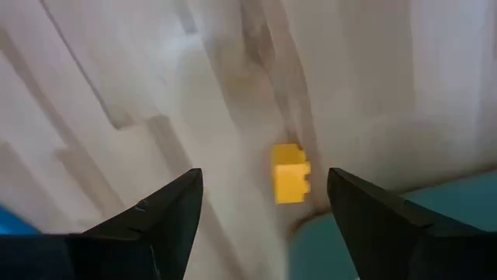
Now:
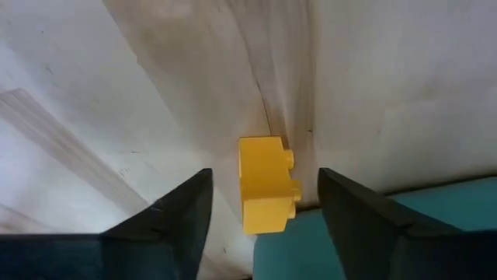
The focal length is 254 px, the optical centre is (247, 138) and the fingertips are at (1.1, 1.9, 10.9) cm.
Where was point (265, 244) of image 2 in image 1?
[294, 245]
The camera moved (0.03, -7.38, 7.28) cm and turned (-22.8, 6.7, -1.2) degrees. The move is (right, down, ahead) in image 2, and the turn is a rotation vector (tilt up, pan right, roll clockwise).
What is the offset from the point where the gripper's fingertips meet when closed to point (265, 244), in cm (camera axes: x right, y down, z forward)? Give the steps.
In image 1: (294, 245)
Lens distortion: small
Corrected for the turn = (294, 245) rotated by (22.8, -6.7, 1.2) degrees = (260, 138)
Shift in y = 138 - 244 = -106 px
Pixels from centre = 138 - 138 = 0 px
Depth = (focal length * move down - pixels from centre * move ahead) / shift = (254 * (-7.38) - 0 * 7.28) / (-106) = (-1874.52 - 0) / (-106) = -1874.52 / (-106) = 17.7 cm
Right of the camera = (x - centre x) * depth / focal length = (265 - 247) * 17.7 / 254 = 1.3 cm
Down from the camera = (y - centre y) * depth / focal length = (244 - 138) * 17.7 / 254 = 7.4 cm
From the fingertips = (right, down, depth) - fingertips = (1.3, 7.4, 17.7) - (1.1, 1.9, 10.9) = (0.2, 5.5, 6.8) cm
Is that point where the fingertips would close? no
